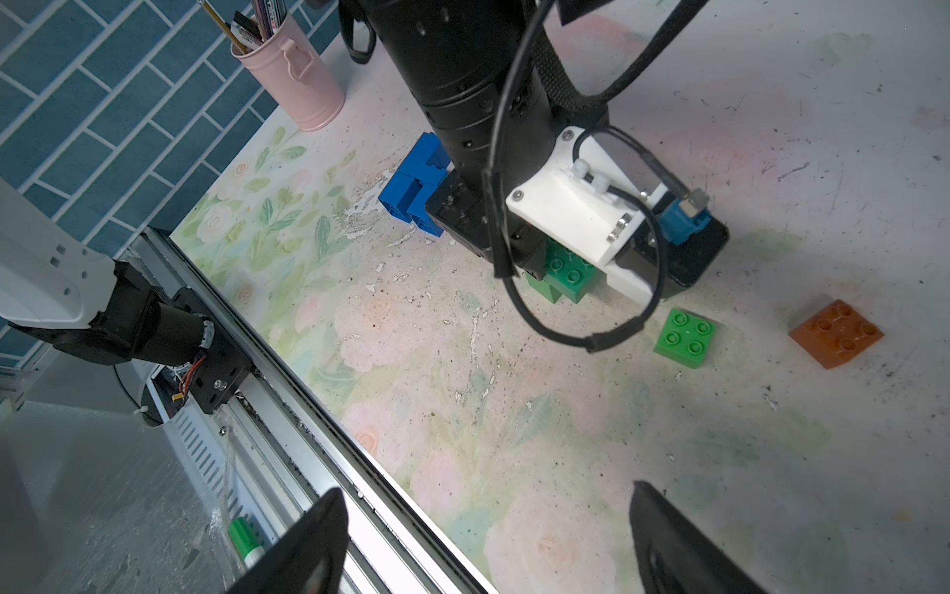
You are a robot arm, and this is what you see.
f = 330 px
> When packing items in order from the camera's right side to its left side, would the gripper be packed after the orange brick @ x=836, y=335?
Yes
> Is a rightward sweep from the image centre the one that risks meeting the square green brick @ x=688, y=332?
Yes
> To get the orange brick @ x=836, y=335 sliding away from the square green brick @ x=688, y=332, which side of it do I hit, right or left, camera view?
Left
